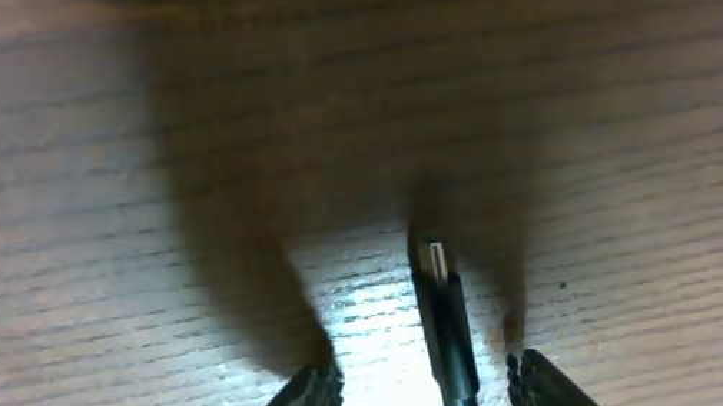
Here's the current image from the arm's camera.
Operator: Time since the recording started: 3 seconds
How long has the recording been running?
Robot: The recording has been running for 3 seconds.
Operator: Would you say the end effector should go up or down, in its camera view, to point directly at the spot @ x=444, y=318? Answer in a sentence.
Robot: In the wrist camera image, pointing straight at the spot @ x=444, y=318 requires the gripper to move up.
Operator: How far across, left or right, is the spot @ x=444, y=318 from the jaws? (Unit: centimeters) Answer in a sentence.
Robot: Taken left-right from the claw, the spot @ x=444, y=318 is located 0.7cm to the right.
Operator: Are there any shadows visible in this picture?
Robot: Yes, there are dark shadows.
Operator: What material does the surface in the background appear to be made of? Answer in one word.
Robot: Wood
Operator: what depth is the spot @ x=444, y=318 at
(Unit: centimeters) Answer in a sentence.
Robot: The scene depth at the spot @ x=444, y=318 is 8.6cm.
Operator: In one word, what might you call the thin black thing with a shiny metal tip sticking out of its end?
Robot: Connector
